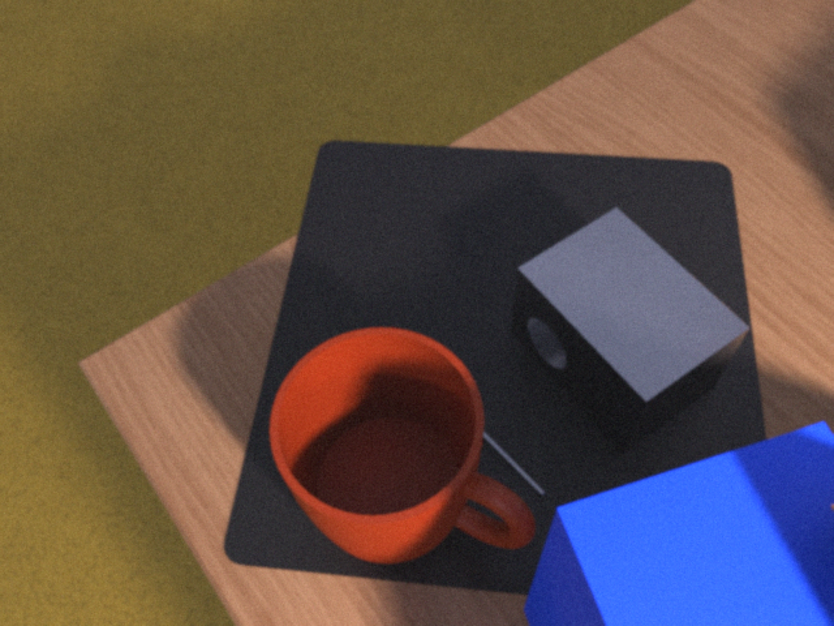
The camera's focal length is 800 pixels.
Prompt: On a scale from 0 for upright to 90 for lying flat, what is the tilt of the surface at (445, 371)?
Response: ~1 degree.

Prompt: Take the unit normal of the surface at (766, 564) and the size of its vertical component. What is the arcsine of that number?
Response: ~90 degrees.

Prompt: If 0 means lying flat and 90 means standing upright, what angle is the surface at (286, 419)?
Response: ~88 degrees.

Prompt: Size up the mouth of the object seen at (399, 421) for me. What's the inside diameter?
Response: ~0.074 meters.

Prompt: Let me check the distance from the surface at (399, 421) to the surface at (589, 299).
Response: ~0.103 meters.

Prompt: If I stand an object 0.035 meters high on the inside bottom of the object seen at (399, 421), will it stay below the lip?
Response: Yes.

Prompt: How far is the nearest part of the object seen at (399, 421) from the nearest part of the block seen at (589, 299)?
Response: ~0.055 meters.

